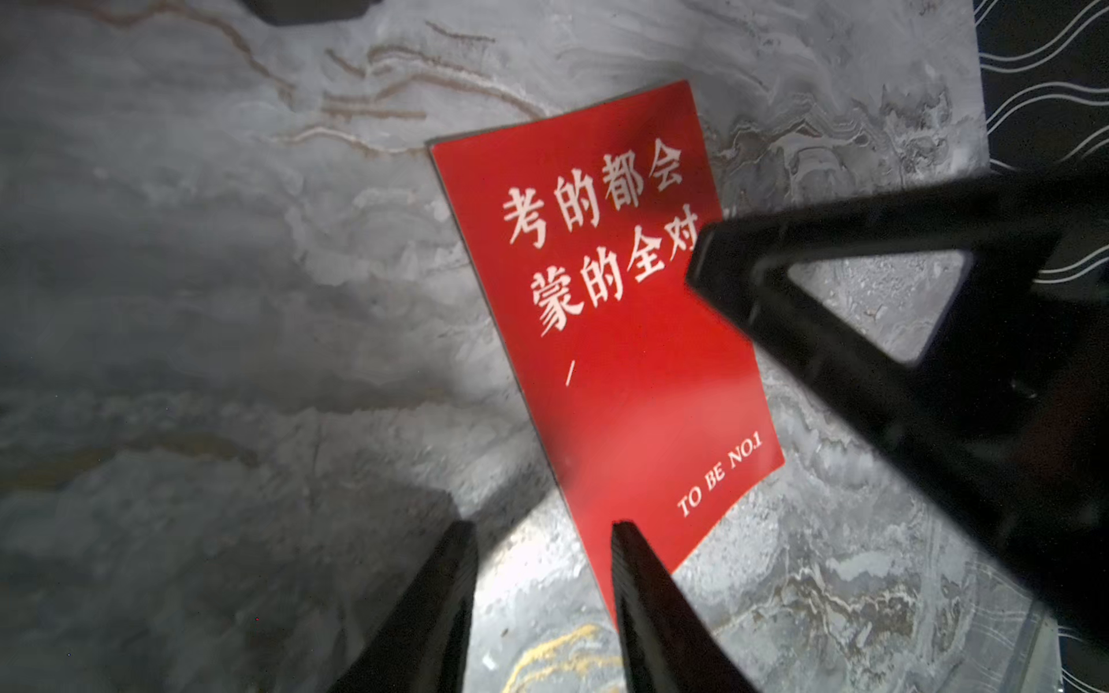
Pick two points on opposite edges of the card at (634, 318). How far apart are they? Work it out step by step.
Actual size ≈ 14.3 cm
Opposite edges: (558, 116), (714, 526)
Apparent size = sqrt((714 - 558)^2 + (526 - 116)^2) = 439 px
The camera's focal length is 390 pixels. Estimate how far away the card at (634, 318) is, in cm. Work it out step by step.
Distance from the camera = focal length * actual size / apparent size = 390 * 14.3 / 439 = 12.7 cm
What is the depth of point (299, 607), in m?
0.082
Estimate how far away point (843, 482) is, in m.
0.192
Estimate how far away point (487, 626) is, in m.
0.102
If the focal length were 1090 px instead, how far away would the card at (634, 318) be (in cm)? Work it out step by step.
Distance from the camera = focal length * actual size / apparent size = 1090 * 14.3 / 439 = 35.5 cm
